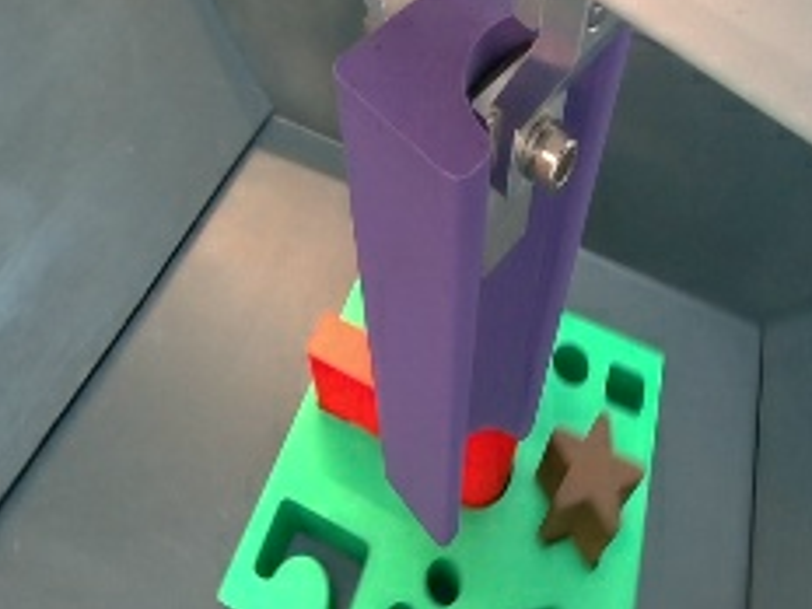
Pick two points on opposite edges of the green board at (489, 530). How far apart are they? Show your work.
True span ≈ 23.9 cm
Edges: (260, 502), (642, 549)
Apparent span = √((642 - 260)² + (549 - 502)²) = 385 px
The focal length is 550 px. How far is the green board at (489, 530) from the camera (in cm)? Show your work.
Depth = focal length · true span / apparent span = 550 · 23.9 / 385 = 34.1 cm
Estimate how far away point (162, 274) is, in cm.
47.6
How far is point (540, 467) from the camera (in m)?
0.342
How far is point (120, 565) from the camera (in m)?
0.370
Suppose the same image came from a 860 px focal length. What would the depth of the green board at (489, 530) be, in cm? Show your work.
Depth = focal length · true span / apparent span = 860 · 23.9 / 385 = 53.4 cm
